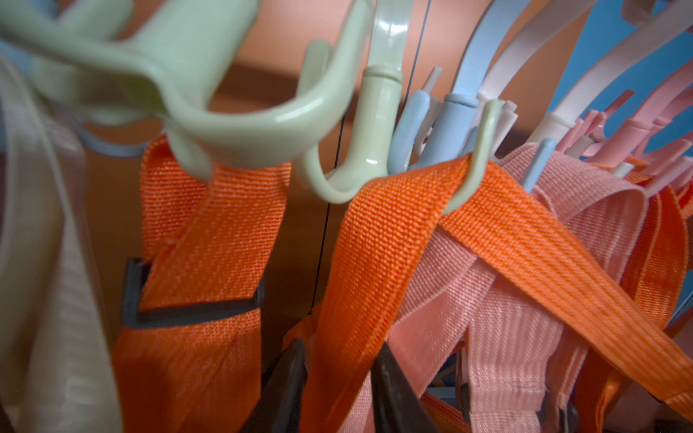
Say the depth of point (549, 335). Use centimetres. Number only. 11.0
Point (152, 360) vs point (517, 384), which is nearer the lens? point (152, 360)
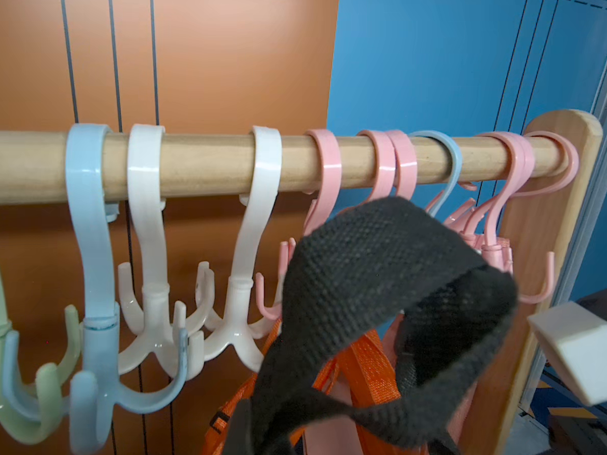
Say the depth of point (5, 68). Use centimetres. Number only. 25.3
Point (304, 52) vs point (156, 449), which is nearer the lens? point (304, 52)
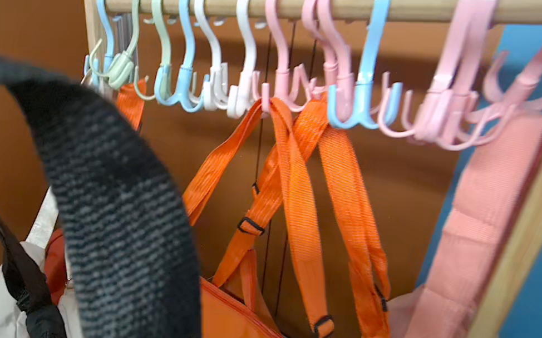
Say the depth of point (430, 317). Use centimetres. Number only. 39.3
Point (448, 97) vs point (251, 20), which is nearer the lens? point (448, 97)
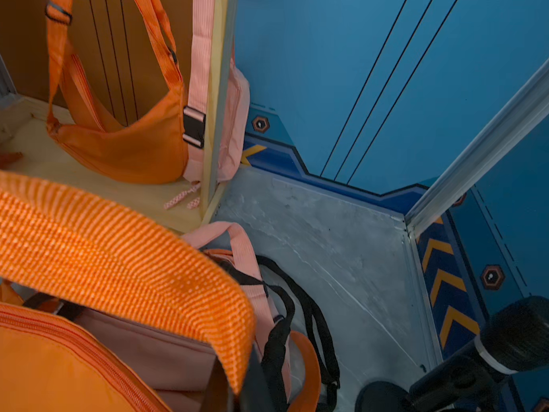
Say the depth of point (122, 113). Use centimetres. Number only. 69.2
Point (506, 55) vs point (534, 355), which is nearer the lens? point (534, 355)
